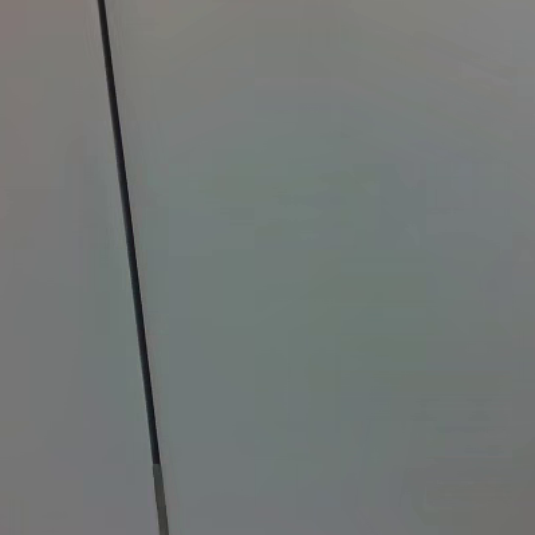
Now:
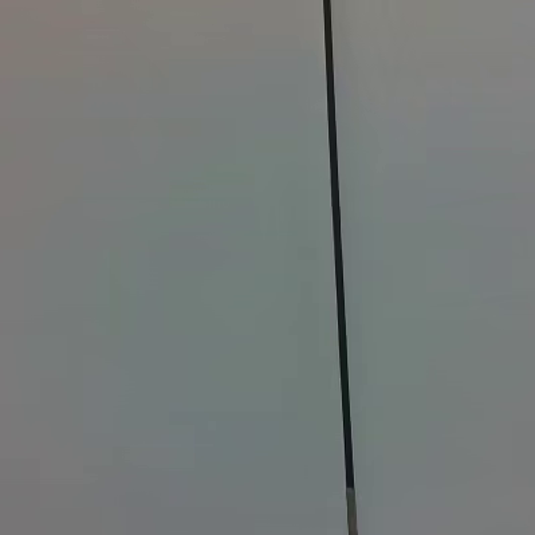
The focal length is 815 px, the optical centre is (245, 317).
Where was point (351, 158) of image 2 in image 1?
[137, 147]
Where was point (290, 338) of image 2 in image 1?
[88, 327]
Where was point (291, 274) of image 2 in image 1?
[85, 263]
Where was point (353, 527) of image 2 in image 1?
[162, 505]
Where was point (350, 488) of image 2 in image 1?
[157, 464]
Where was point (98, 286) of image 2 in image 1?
out of view
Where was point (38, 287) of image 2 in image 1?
out of view
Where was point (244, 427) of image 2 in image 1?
[48, 418]
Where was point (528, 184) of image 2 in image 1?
[304, 166]
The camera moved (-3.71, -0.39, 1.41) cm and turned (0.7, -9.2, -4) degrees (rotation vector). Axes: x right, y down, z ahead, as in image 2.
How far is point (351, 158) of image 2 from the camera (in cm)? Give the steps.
In image 1: (137, 147)
Lens distortion: small
Corrected for the turn = (137, 147) rotated by (-0.7, 9.2, 4) degrees = (280, 156)
Disparity in x = 280 − 351 = -71 px
Pixels from centre = 280 − 245 = 35 px
Depth = (focal length × move right − pixels from centre × move ahead) / disparity = (815 × (-3.71) − 35 × 1.41) / (-71) = (-3023.65 − 49.35) / (-71) = -3073 / (-71) = 43.3 cm
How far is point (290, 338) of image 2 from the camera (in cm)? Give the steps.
In image 1: (88, 327)
Lens distortion: small
Corrected for the turn = (88, 327) rotated by (-0.7, 9.2, 4) degrees = (220, 330)
Disparity in x = 220 − 290 = -70 px
Pixels from centre = 220 − 245 = -25 px
Depth = (focal length × move right − pixels from centre × move ahead) / disparity = (815 × (-3.71) − (-25) × 1.41) / (-70) = (-3023.65 − (-35.25)) / (-70) = -2988.4 / (-70) = 42.7 cm
